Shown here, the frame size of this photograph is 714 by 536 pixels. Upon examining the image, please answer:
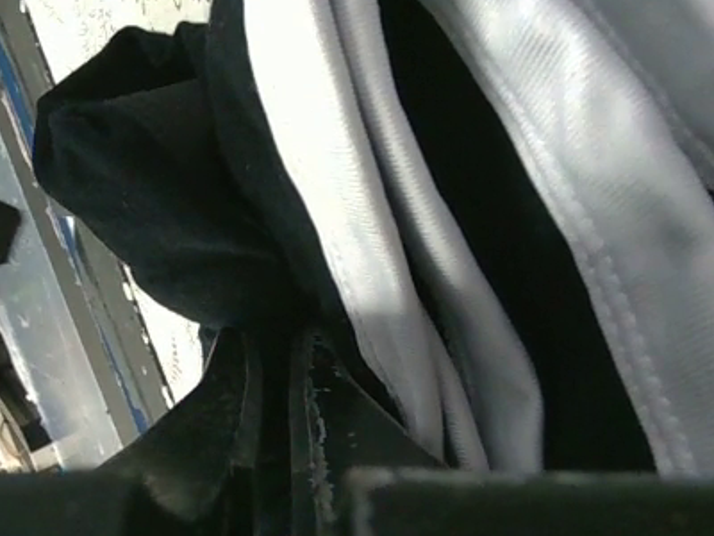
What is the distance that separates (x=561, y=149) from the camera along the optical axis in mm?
81

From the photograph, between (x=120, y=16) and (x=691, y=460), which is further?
(x=120, y=16)

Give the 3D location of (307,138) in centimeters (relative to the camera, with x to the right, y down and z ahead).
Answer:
(-0.6, -1.5, 9.0)

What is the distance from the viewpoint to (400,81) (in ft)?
0.319

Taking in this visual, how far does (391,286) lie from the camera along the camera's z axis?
3.55 inches

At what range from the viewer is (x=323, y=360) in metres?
0.116

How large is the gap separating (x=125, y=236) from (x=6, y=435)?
0.973 meters

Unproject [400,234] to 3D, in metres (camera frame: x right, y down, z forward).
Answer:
(0.005, -0.004, 0.092)

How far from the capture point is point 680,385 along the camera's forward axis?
0.080 metres

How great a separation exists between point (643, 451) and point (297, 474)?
4.1cm

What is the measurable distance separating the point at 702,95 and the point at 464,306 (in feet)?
0.108

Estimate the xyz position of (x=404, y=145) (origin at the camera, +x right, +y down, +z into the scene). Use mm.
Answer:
(5, -14, 87)

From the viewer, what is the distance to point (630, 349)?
0.271ft

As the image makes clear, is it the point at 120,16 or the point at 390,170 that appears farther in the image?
the point at 120,16

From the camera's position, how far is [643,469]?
92mm

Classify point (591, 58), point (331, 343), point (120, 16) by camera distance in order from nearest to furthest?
point (591, 58) < point (331, 343) < point (120, 16)

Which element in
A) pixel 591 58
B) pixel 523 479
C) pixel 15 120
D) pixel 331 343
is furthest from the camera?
pixel 15 120

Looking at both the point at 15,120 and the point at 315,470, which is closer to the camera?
the point at 315,470

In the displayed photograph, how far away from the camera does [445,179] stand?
3.85 inches

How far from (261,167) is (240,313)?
0.082 ft

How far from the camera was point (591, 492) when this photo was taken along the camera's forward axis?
3.4 cm

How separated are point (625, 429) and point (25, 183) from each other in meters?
0.342

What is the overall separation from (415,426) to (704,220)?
0.134 feet
